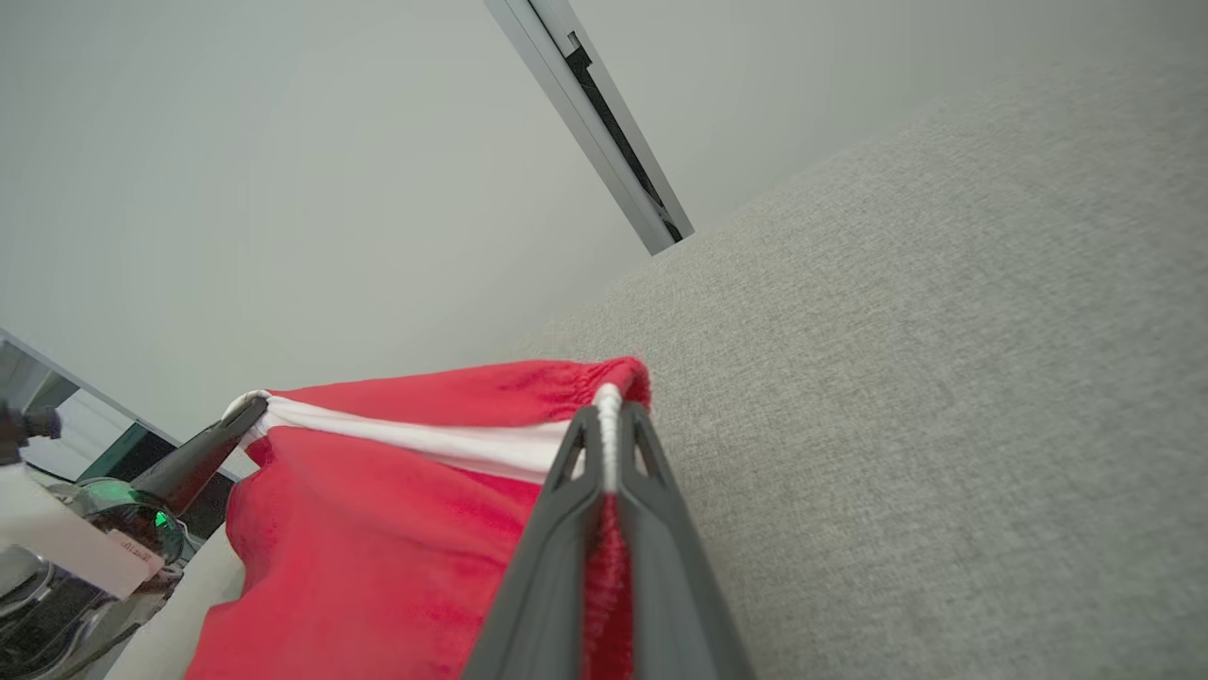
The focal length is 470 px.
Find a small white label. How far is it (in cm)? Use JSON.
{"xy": [136, 549], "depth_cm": 22.6}
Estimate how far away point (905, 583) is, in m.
0.10
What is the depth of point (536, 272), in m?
0.64
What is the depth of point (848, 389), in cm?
14.7
